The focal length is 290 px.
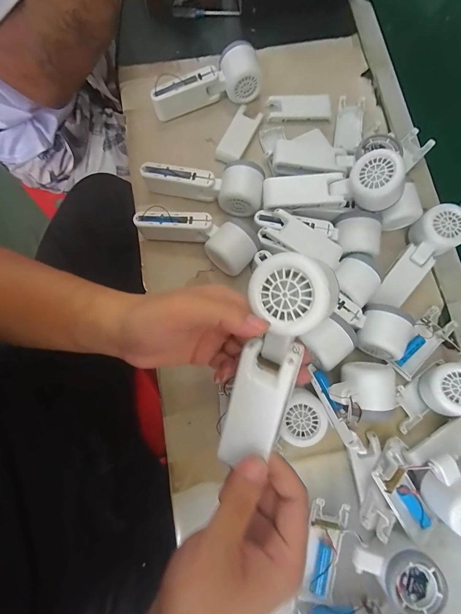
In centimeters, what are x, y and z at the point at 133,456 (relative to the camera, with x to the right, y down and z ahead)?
(-13.5, 20.8, 40.7)

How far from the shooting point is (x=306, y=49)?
494 millimetres

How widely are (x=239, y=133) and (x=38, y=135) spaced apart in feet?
1.348

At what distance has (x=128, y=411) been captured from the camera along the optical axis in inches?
16.81

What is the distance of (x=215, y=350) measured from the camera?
268 mm

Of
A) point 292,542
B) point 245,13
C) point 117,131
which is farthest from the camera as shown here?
point 117,131

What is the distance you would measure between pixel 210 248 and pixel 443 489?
371 millimetres

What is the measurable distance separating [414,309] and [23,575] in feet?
1.841

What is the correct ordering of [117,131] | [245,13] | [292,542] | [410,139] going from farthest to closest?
[117,131], [245,13], [410,139], [292,542]

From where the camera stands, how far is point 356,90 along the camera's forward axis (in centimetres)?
46.4

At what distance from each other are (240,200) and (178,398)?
0.271 m

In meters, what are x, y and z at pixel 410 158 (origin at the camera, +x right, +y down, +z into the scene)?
(0.264, -0.218, 0.430)

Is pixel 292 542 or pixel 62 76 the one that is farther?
pixel 62 76

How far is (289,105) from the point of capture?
459 millimetres

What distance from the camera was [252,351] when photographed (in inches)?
8.06

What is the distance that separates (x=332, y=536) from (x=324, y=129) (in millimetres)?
553

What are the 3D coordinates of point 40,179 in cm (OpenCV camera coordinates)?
(-41.8, -28.1, 64.3)

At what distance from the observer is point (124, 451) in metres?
0.408

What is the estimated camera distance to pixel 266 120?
0.457 meters

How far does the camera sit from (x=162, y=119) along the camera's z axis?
45.1 cm

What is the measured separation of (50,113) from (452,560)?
35.78 inches

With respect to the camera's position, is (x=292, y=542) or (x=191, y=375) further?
(x=191, y=375)

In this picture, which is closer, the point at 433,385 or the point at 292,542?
the point at 292,542
